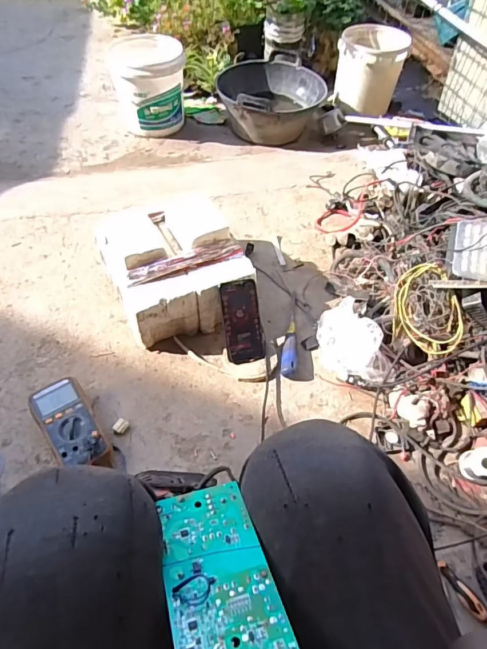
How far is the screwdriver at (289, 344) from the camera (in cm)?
94.8
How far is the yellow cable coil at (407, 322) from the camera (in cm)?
92.0
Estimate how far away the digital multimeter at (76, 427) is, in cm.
79.4
